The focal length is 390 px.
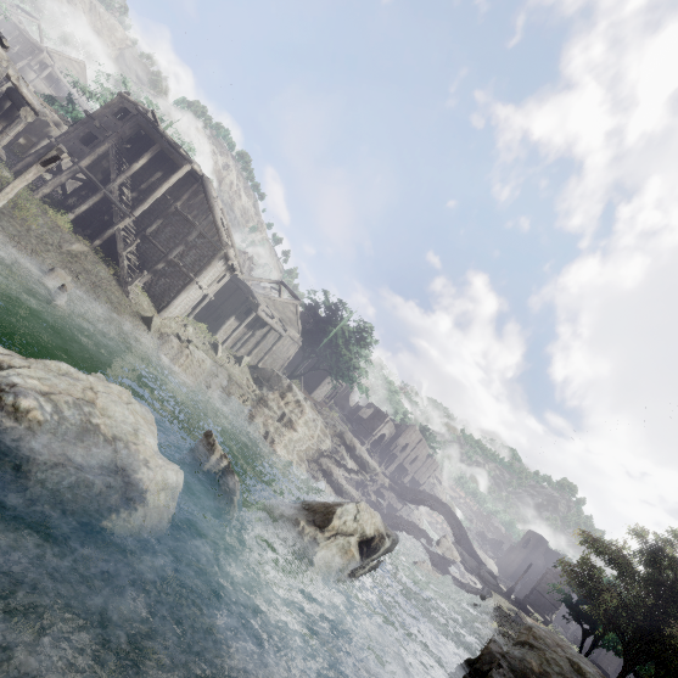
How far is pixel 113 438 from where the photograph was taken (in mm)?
10184

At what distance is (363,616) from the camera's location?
50.8ft

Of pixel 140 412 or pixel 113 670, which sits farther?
pixel 140 412

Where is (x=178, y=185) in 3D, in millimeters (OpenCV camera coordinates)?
(-11662, -11053, 29043)

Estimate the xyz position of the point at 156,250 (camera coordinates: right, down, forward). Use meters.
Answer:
(-12.89, -6.20, 28.05)

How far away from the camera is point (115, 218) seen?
25.9 metres

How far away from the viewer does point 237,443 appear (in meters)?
23.1

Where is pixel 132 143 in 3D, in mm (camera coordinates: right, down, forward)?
(-15690, -14775, 30557)

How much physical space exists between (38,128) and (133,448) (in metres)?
42.7

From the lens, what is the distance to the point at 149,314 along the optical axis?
86.2 ft

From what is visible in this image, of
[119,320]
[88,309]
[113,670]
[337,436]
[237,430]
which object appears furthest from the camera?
[337,436]

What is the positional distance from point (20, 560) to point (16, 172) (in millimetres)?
28489

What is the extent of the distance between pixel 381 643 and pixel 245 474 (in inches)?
387

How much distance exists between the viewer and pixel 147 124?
1070 inches

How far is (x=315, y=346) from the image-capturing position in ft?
159

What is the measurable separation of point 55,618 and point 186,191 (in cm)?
2804

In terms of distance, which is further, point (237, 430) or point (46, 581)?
point (237, 430)

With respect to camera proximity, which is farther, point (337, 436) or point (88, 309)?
point (337, 436)

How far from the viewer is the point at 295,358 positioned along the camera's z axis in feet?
193

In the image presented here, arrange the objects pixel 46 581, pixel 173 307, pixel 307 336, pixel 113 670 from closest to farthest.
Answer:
pixel 113 670, pixel 46 581, pixel 173 307, pixel 307 336

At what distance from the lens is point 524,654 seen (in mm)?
15057

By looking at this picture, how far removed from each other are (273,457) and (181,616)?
18.3 metres

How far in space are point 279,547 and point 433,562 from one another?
2967 centimetres
